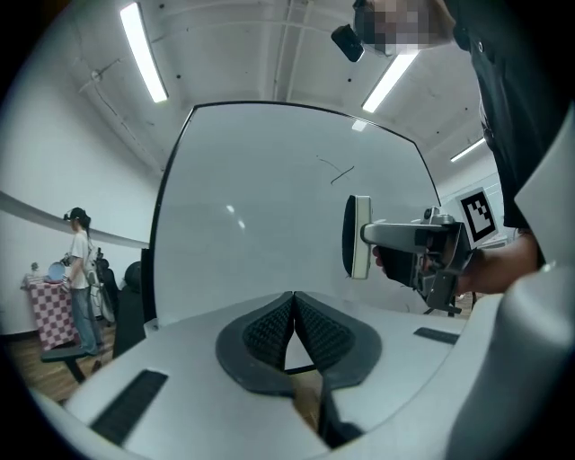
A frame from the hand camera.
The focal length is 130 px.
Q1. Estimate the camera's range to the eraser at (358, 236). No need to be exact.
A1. Around 6 inches

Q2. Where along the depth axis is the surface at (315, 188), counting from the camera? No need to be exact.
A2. Around 15 inches

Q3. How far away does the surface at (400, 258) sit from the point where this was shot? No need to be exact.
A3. Around 7 inches

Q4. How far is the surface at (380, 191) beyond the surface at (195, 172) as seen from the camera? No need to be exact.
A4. Around 4 inches

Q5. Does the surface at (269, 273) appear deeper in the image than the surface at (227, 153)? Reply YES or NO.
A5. NO

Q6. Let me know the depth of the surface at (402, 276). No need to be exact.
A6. Around 7 inches

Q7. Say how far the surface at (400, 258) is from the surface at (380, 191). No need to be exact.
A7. Around 13 inches

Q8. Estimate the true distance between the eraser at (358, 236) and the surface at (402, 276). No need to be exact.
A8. Around 4 inches

